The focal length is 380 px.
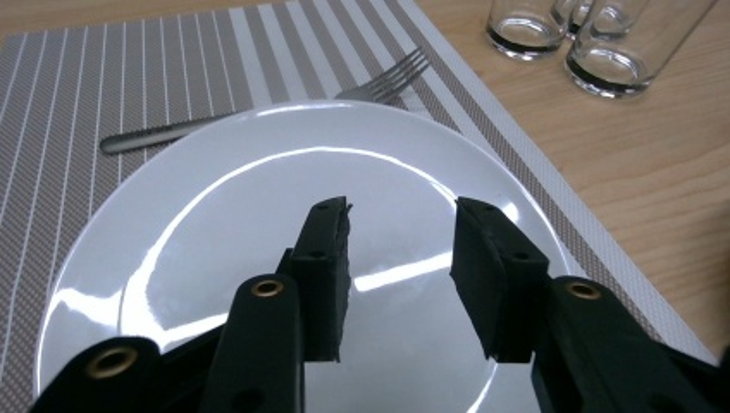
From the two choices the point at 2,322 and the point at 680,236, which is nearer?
the point at 2,322

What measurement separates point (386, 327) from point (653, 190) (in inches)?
6.67

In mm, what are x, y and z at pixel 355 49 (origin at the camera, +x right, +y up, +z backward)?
(-8, 115, -271)

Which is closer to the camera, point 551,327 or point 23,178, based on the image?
point 551,327

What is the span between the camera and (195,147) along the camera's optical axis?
0.186m

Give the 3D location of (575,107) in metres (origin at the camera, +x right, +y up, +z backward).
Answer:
(0.137, 0.066, -0.243)

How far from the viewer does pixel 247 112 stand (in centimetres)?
19.8

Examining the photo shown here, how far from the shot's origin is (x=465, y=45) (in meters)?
0.280

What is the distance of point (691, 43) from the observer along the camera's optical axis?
0.966ft

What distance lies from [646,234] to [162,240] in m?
0.233

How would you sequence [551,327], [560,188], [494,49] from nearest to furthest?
[551,327], [560,188], [494,49]

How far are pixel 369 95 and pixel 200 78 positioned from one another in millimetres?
112

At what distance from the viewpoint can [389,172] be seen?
19.5 cm

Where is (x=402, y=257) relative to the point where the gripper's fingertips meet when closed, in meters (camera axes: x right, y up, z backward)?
(0.007, -0.015, -0.056)

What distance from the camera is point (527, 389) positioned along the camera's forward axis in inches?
5.27

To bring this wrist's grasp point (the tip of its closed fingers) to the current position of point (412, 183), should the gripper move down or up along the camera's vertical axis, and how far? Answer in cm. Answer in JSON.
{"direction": "up", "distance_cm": 2.0}

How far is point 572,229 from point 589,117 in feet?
0.308

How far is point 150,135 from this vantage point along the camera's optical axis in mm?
206

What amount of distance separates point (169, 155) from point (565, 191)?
0.672 ft

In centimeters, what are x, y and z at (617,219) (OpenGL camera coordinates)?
(13.0, -0.6, -19.2)

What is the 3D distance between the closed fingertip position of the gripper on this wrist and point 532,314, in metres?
0.048

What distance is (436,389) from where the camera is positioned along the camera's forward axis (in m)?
0.137

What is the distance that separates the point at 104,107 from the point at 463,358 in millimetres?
244

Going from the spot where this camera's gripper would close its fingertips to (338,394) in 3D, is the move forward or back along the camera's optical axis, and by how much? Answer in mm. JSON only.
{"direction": "forward", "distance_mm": 22}

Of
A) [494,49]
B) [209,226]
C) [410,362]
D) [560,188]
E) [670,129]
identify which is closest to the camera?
[410,362]

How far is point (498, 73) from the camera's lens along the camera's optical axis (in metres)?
0.261

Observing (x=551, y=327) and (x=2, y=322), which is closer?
(x=551, y=327)
